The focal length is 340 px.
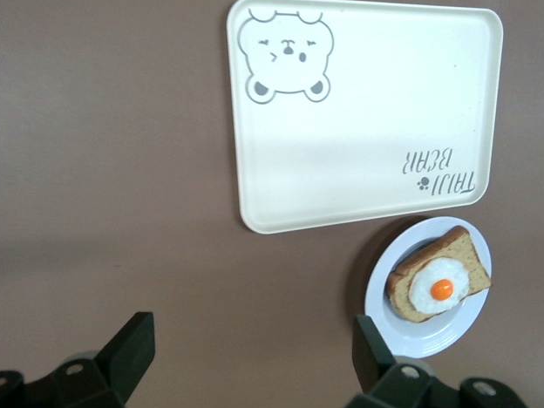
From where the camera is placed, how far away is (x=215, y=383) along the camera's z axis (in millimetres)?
449

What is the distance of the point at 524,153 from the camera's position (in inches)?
20.48

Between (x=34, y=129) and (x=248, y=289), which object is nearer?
(x=34, y=129)

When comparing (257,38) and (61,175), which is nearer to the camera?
(61,175)

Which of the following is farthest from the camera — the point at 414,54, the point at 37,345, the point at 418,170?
the point at 418,170

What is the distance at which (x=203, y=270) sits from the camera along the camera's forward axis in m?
0.414

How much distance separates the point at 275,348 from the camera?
46.5cm

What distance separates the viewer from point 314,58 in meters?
0.397

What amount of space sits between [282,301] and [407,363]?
355 millimetres

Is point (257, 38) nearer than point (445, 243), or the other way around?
point (257, 38)

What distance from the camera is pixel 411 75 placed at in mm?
436

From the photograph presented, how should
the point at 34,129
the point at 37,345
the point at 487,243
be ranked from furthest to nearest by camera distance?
the point at 487,243 → the point at 37,345 → the point at 34,129

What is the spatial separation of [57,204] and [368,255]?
15.36 inches

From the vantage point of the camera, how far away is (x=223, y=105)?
38.1 cm

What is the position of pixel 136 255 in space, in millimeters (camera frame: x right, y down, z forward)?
(-156, 60, 388)

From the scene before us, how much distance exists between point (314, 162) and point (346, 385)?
1.148 feet

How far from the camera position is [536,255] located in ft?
1.889

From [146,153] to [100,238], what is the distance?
107mm

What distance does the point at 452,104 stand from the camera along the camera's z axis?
0.462 metres

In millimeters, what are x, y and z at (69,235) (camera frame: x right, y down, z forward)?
(-218, 34, 364)

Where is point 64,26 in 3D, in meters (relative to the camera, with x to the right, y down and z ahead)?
(-0.200, -0.171, 0.326)

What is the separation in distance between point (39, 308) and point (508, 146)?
0.664 m

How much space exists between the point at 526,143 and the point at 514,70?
114mm
